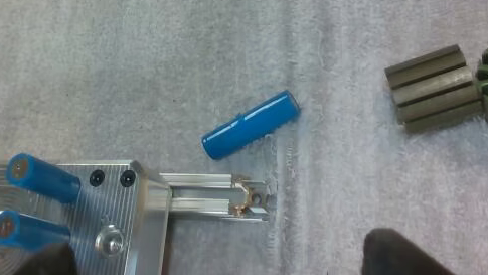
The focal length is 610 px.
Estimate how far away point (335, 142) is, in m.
0.374
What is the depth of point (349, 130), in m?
0.373
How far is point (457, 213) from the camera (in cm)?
33.1
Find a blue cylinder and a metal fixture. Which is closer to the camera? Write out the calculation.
Blue cylinder: pixel (280, 109), depth ≈ 38.0 cm
Metal fixture: pixel (435, 92), depth ≈ 32.5 cm
Depths: 32.5 < 38.0
Answer: metal fixture
